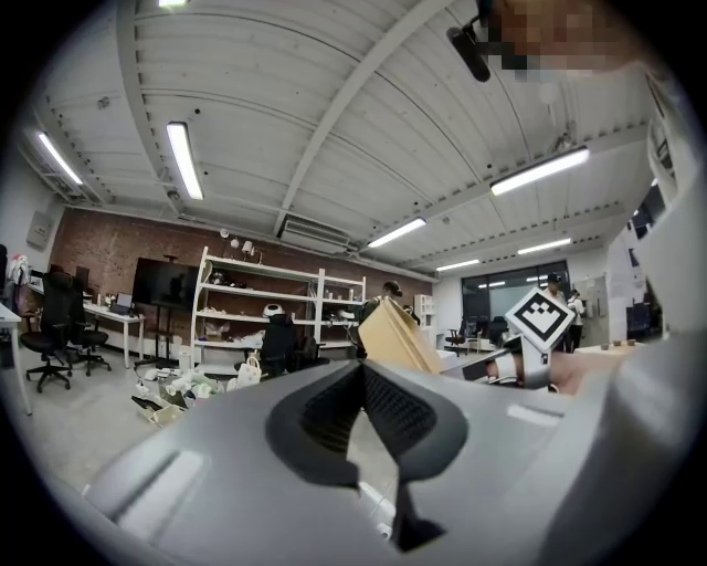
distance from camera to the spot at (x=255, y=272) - 274cm
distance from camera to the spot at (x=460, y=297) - 519cm
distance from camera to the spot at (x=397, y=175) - 179cm
